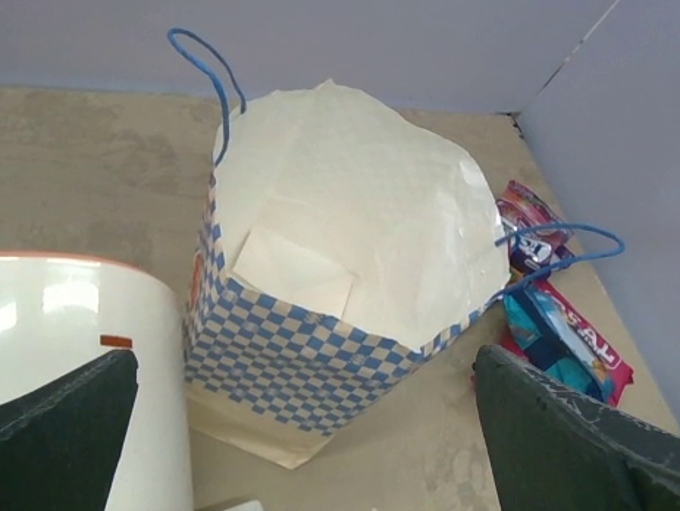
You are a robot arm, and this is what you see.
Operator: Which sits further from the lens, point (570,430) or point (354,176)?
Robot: Point (354,176).
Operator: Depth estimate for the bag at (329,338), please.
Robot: 40.1 cm.
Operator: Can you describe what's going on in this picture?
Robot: An open paper bag with a blue checkered pattern and blue cord handles stands on a mottled beige surface between the dark fingers of a gripper. A rounded white object with an orange rim is on the left, and some colourful, shiny packets lie on the right. Plain pale bluish-grey walls meet in a corner behind them.
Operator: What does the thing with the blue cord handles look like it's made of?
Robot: It seems to be made of paper.
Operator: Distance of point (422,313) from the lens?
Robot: 58.5 cm.
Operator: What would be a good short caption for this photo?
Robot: Checkered gift bag between gripper fingers
